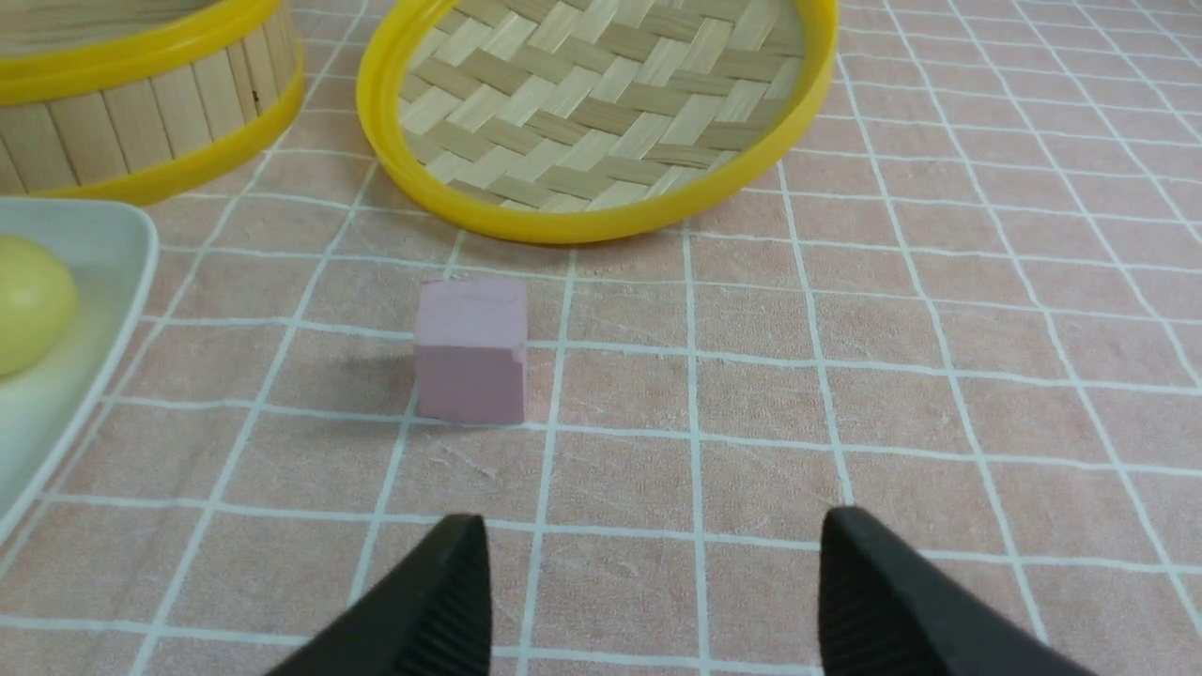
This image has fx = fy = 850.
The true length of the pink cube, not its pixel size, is 4.7 cm.
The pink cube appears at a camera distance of 26.0 cm.
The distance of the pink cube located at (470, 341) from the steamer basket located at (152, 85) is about 18.8 cm.
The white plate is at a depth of 31.0 cm.
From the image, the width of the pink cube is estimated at 3.4 cm.
